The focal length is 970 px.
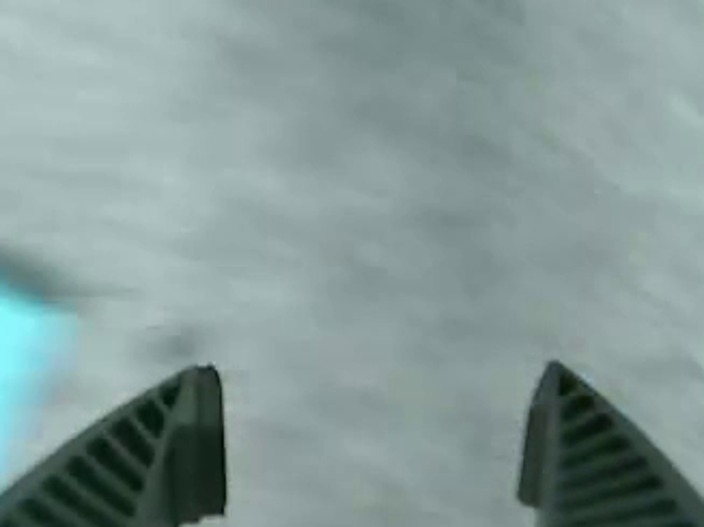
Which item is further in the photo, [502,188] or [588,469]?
[502,188]

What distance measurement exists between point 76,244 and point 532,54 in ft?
0.394

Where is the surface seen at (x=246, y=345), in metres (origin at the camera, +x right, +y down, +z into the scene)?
(-0.026, 0.020, 0.237)

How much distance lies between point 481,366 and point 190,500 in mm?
134

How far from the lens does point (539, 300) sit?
0.792ft

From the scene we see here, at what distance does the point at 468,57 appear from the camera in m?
0.237

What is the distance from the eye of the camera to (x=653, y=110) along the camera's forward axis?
0.791 feet

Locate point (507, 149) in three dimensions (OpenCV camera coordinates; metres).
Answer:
(0.038, -0.028, 0.239)

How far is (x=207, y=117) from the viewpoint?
23.3 centimetres

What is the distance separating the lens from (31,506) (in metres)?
0.099

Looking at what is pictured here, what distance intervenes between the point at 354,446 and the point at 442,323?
0.121 feet

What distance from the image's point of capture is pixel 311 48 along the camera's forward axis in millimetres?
234

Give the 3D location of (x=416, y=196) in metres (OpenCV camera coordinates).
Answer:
(0.016, -0.016, 0.238)

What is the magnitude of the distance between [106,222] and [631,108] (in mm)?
131

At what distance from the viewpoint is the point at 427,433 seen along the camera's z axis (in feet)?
0.791

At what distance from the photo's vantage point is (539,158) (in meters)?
0.240

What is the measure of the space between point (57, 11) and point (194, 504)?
152 millimetres

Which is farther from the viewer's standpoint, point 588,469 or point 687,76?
point 687,76

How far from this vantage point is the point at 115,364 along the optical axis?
0.770ft

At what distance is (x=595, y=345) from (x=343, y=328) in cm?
6.2
